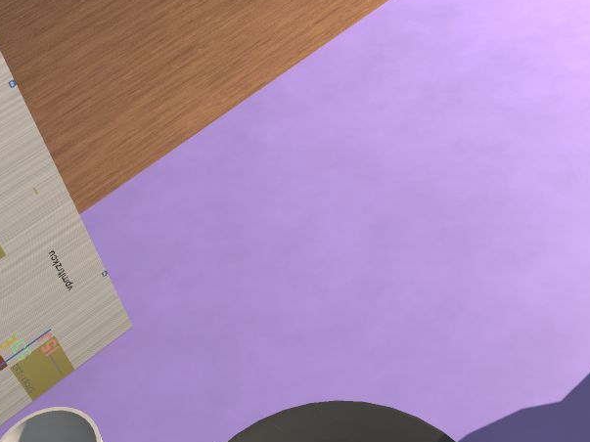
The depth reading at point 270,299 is 28.2 inches.
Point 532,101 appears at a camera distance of 33.5 inches.
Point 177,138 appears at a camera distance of 78.2 inches.
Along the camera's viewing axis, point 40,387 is 26.6 inches out.
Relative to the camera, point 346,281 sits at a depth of 28.3 inches.
